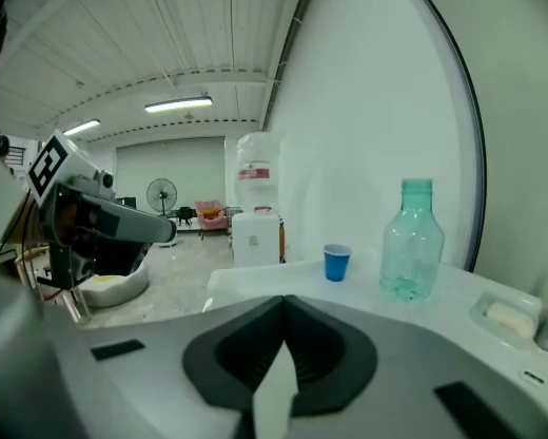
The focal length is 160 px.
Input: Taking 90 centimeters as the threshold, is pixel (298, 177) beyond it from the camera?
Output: Yes.
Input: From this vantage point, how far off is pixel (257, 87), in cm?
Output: 237.5 centimeters.
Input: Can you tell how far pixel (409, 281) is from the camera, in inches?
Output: 9.5 inches.
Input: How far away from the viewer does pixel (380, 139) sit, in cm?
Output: 44.3 centimeters.
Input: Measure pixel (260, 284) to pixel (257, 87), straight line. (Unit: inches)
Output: 128.2 inches.
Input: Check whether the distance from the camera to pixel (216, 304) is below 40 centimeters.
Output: Yes.
